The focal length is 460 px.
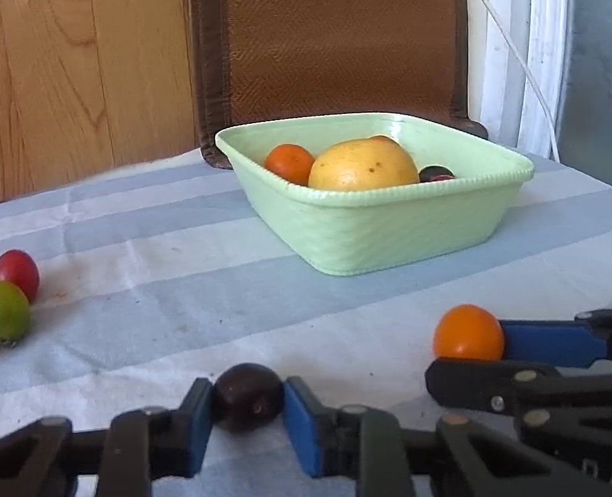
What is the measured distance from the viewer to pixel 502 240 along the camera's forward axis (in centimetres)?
29.1

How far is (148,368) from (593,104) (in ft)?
1.996

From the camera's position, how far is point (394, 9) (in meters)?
0.499

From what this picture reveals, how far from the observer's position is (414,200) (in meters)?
0.222

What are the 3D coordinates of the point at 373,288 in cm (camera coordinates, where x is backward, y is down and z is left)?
(-23.8, 2.1, -3.5)

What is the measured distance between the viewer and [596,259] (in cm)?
27.2

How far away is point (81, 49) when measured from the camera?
0.374 m

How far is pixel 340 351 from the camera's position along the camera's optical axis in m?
0.194

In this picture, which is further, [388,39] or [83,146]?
[388,39]

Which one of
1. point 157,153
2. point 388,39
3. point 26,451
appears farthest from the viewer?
point 388,39

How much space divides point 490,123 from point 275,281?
0.546 metres

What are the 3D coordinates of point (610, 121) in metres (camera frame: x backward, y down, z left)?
(-0.489, -0.171, -0.401)

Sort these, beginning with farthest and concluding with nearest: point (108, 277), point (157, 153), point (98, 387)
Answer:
point (157, 153) > point (108, 277) > point (98, 387)

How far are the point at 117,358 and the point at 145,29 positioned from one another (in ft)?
1.137

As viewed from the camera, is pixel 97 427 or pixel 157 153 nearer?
pixel 97 427

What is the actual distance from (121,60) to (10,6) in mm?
128

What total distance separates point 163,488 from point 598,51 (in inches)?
25.24

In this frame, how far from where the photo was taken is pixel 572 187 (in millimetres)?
398

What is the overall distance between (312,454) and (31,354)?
5.90 inches

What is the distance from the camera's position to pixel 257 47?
44.5 cm

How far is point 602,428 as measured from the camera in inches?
3.46

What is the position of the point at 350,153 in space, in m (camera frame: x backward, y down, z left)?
(-0.242, -0.051, -0.024)
